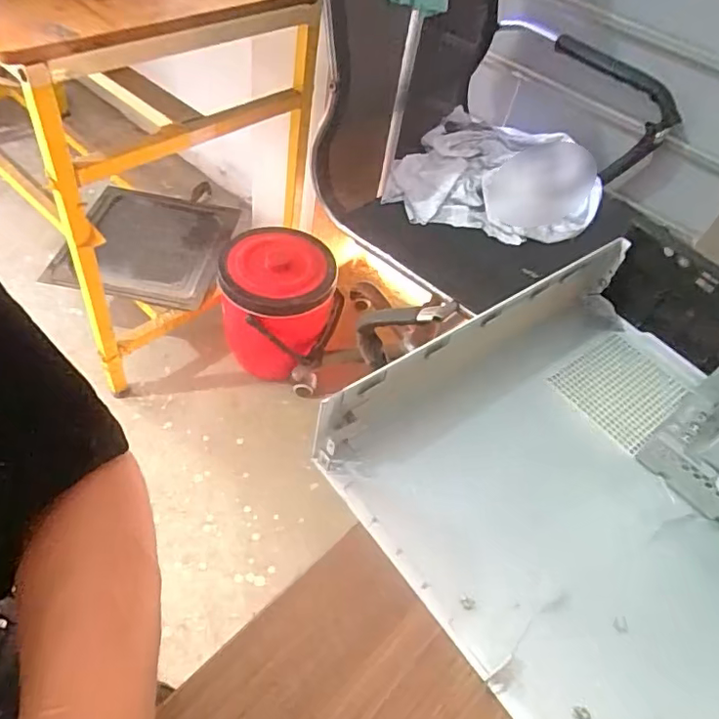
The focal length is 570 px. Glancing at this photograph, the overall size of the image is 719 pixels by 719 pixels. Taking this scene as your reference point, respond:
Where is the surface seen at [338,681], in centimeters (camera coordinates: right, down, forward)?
(-1.2, 17.2, 30.5)

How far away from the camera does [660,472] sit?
1.367 feet

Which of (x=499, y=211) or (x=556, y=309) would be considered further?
(x=499, y=211)

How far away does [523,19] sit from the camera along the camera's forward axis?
41.52 inches

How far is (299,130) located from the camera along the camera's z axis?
3.835 ft

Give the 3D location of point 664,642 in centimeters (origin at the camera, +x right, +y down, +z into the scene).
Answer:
(18.1, 16.8, 34.6)

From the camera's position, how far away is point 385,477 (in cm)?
38.5

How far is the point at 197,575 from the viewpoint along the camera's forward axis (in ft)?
3.298

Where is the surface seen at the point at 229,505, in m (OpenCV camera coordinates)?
(-0.252, 0.280, 1.084)

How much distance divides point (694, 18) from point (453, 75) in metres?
0.449

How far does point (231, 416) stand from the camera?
3.979 feet

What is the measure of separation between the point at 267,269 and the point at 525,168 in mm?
517

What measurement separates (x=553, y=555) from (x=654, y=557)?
0.229 ft

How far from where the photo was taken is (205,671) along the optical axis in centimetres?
30.0

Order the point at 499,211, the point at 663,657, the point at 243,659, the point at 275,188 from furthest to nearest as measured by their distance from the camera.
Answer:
1. the point at 275,188
2. the point at 499,211
3. the point at 663,657
4. the point at 243,659

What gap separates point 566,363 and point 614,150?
0.835 metres

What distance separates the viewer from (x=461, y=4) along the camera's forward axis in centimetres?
116.9

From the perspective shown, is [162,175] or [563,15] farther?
[162,175]

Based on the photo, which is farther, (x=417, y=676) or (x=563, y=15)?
(x=563, y=15)

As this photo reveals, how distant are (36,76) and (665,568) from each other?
83.2cm

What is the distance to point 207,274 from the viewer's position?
1.218 metres

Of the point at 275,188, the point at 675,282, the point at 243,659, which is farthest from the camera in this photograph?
the point at 275,188

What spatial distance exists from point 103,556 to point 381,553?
166 mm
